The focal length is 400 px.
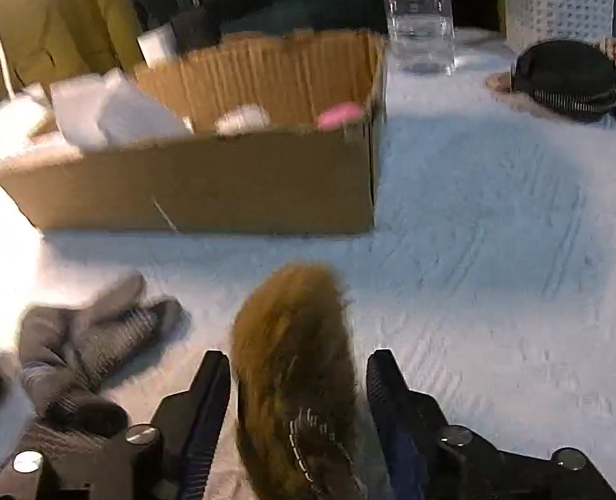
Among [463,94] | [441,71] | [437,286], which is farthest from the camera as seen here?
[441,71]

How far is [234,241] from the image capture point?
0.681ft

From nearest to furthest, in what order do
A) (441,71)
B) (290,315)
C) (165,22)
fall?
1. (290,315)
2. (441,71)
3. (165,22)

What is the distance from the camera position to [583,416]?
0.349 feet

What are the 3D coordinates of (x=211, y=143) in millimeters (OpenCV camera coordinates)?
(-40, -44, 158)

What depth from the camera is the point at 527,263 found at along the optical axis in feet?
0.524

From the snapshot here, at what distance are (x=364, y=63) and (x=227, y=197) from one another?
0.132m

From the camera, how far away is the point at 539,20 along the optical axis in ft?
0.896

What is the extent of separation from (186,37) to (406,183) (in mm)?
282

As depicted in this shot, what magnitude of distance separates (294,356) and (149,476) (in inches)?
1.93

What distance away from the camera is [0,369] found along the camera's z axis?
158 millimetres

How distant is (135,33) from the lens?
20.94 inches

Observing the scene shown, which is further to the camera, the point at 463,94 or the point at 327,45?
the point at 463,94

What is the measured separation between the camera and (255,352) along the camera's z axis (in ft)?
0.337

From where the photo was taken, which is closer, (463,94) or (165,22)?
(463,94)

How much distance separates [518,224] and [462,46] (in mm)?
294

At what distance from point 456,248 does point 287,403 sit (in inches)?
4.49

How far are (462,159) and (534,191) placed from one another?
4.9 centimetres

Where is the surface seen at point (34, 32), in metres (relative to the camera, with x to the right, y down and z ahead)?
(-0.407, -0.331, 0.423)

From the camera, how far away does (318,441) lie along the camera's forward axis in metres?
0.095

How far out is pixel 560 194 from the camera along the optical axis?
0.607 ft

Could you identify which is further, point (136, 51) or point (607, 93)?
point (136, 51)

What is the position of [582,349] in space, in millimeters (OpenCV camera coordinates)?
(107, 38, 125)
